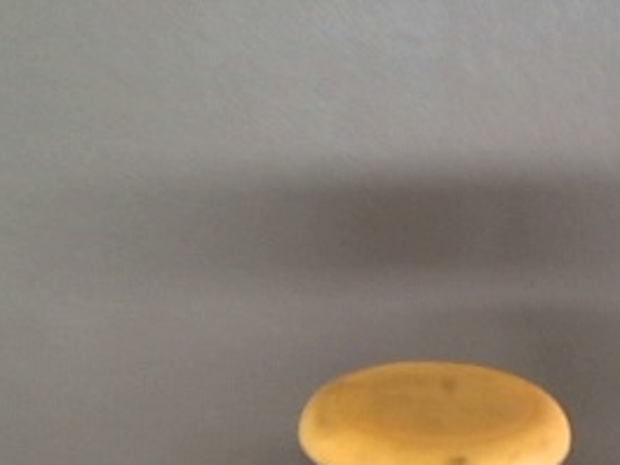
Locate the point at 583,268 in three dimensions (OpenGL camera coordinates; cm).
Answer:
(8.3, -1.1, -27.0)

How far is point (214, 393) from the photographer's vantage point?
294 millimetres

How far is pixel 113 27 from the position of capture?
0.283 m

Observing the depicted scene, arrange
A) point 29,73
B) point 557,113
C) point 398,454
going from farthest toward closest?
point 29,73 → point 557,113 → point 398,454

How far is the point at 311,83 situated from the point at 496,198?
6.4 cm

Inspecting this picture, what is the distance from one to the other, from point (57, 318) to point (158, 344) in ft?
0.103

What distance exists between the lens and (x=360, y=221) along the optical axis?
0.279 metres

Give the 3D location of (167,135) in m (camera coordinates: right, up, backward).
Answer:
(-0.040, 0.028, -0.285)

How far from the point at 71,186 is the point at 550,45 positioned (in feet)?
0.484

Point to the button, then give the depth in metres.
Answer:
(433, 430), 0.126 metres

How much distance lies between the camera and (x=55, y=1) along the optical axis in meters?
0.285

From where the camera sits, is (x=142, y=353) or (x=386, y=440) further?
(x=142, y=353)

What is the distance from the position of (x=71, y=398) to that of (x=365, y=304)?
0.098 meters

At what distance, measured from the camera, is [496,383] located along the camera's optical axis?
0.140m

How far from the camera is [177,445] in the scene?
29.9cm

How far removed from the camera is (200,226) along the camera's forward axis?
11.31 inches

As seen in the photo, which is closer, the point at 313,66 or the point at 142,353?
the point at 313,66

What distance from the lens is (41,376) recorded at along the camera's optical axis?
302mm
